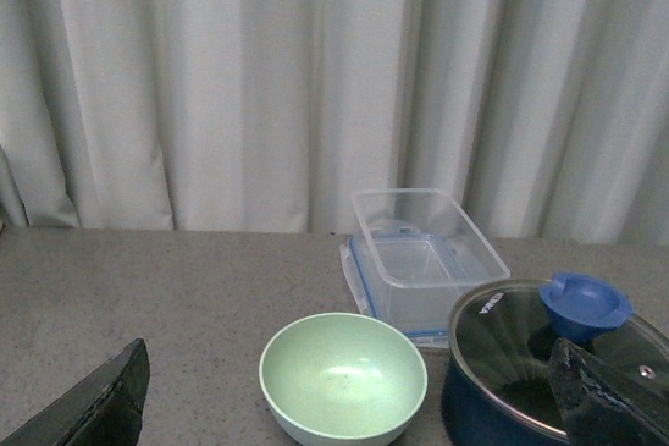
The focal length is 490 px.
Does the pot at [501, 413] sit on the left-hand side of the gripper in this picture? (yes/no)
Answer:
No
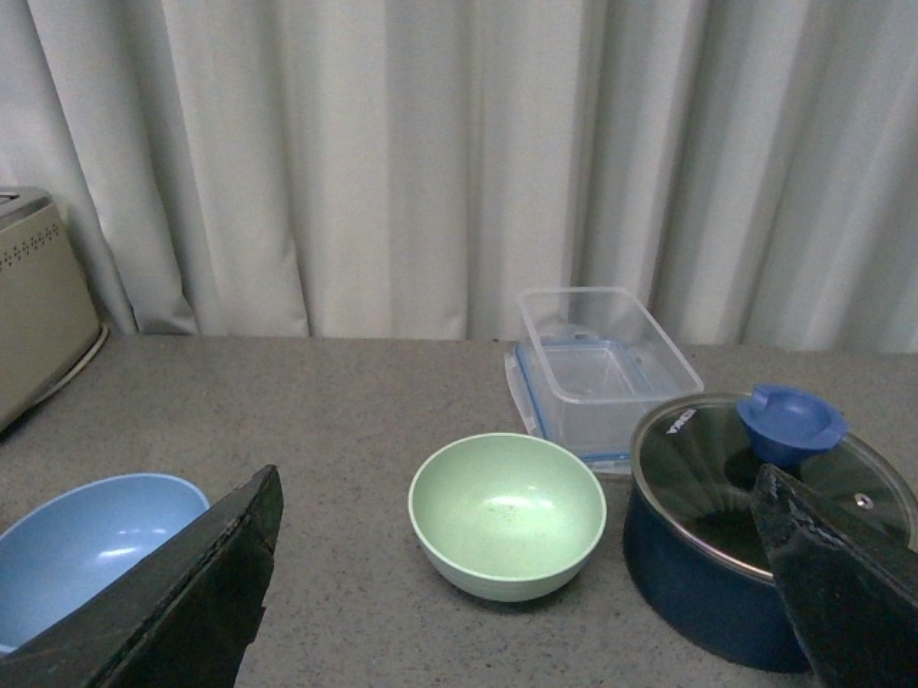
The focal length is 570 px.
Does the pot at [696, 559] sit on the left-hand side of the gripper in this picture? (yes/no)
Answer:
No
